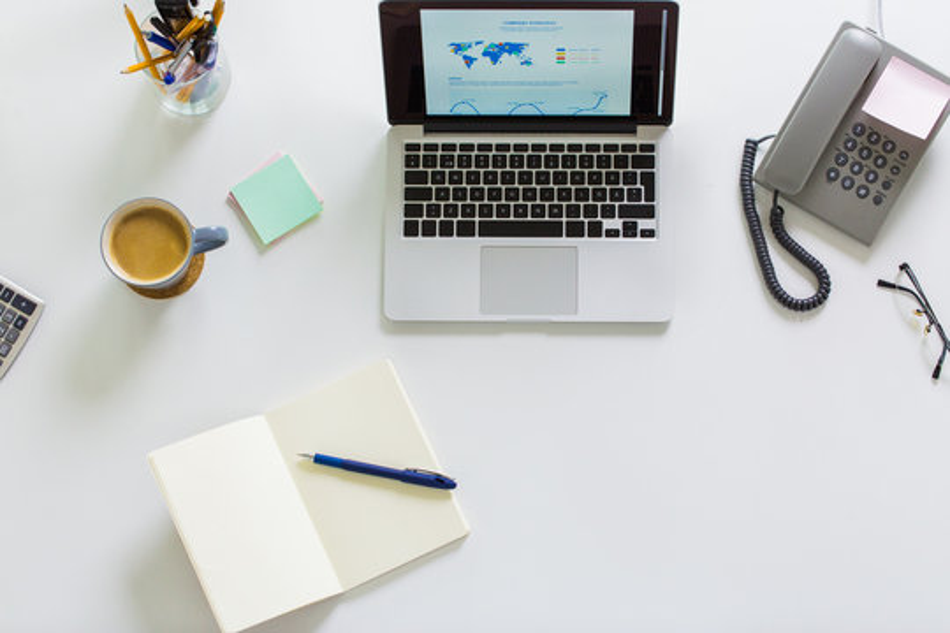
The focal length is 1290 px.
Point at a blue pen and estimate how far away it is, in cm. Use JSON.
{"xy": [386, 472], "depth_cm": 132.3}
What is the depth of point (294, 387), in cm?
135.3
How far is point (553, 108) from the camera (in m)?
1.344
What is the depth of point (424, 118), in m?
1.354
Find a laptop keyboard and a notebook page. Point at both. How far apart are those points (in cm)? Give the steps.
Laptop keyboard: pixel (530, 190), depth ≈ 135.7 cm
Notebook page: pixel (365, 500), depth ≈ 133.0 cm
Difference in the image plane ≈ 36.4 cm
Depth difference = 135.7 - 133.0 = 2.7 cm
Straight-line distance = √(difference in the image plane² + depth difference²) = √(36.4² + 2.7²) = 36.5 cm
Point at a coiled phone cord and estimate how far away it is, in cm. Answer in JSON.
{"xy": [780, 238], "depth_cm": 135.3}
